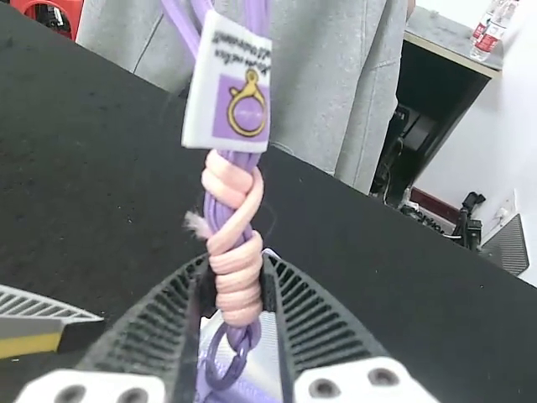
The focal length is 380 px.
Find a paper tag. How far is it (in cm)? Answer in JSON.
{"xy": [228, 107], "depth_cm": 9.8}
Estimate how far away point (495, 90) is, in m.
1.455
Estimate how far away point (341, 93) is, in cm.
52.8
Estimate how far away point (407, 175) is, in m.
1.557
